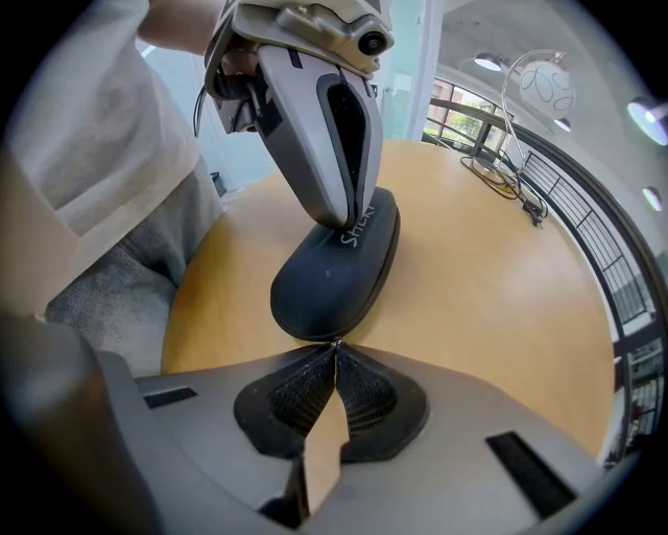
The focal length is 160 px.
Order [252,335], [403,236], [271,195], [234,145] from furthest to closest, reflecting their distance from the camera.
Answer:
[234,145] → [271,195] → [403,236] → [252,335]

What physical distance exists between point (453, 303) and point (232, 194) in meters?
2.060

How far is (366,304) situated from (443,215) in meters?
0.199

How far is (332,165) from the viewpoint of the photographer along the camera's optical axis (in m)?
0.068

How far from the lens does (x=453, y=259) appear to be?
0.524 feet

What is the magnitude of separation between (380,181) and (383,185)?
0.049 ft

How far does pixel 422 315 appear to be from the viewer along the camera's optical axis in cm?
12.8

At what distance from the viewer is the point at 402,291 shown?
0.468 feet

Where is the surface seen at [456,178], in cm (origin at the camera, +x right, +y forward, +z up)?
(27.3, 27.9, 20.1)

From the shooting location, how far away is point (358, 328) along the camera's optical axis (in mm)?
126

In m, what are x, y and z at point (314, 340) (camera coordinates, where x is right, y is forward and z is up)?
(-0.014, 0.094, -0.046)

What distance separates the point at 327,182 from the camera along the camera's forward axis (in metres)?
0.069

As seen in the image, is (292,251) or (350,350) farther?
(292,251)

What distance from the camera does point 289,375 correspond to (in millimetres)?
60

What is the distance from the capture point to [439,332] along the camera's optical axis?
0.388 ft

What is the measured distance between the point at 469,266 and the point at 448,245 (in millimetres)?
37

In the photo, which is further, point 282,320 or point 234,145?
point 234,145
